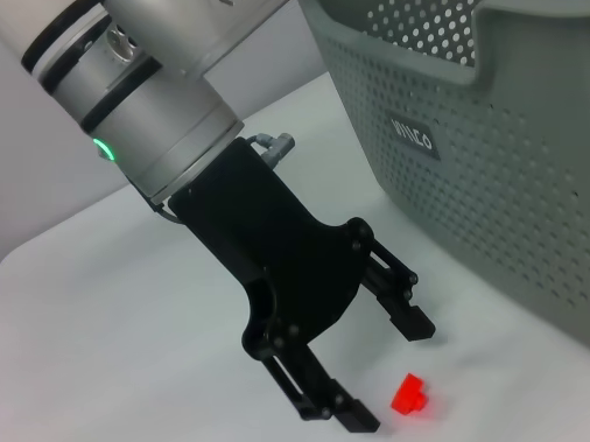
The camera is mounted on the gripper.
Relative to the camera, the small red block at (414, 397) sits at a depth of 36.4cm.
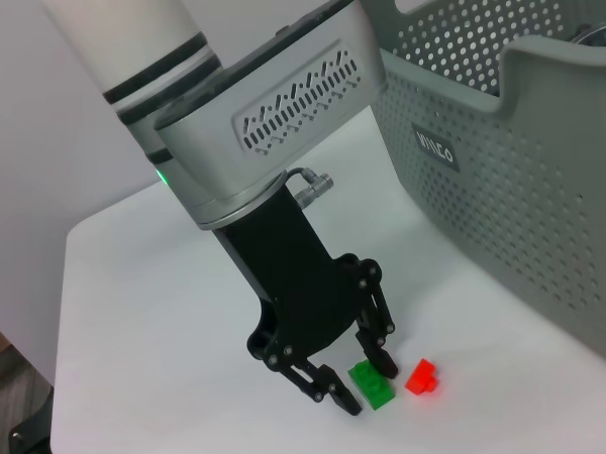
Relative to the camera, the point at (24, 61) sits at a depth of 67.9cm.
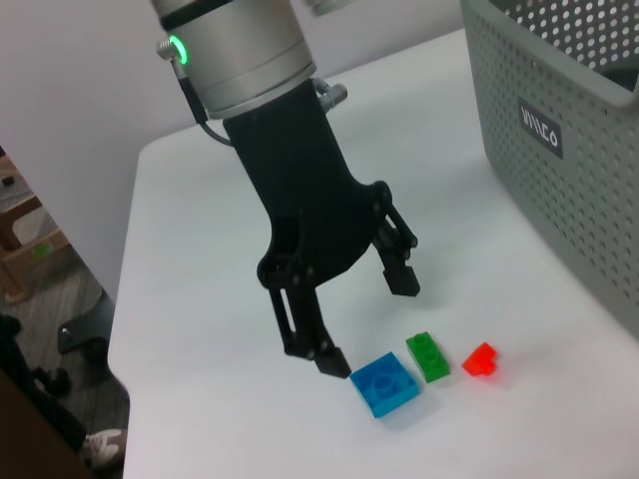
Relative to the camera, the point at (565, 331) sits at a depth of 37.0cm.
